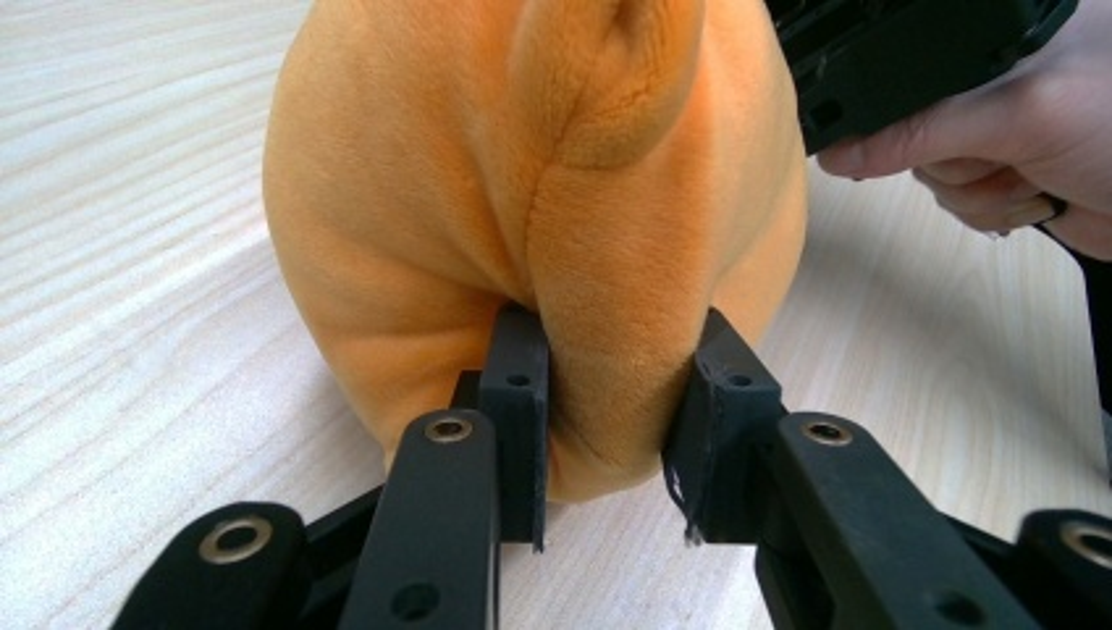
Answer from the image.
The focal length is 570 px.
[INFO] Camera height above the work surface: 5.6 in
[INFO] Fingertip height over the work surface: 2.2 in
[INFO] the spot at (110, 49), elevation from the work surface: 0.0 in
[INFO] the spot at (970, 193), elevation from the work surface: 2.4 in
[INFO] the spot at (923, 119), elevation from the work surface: 3.3 in
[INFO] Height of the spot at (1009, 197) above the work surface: 2.6 in
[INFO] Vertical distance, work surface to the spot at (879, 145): 2.9 in
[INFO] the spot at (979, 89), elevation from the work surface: 3.7 in
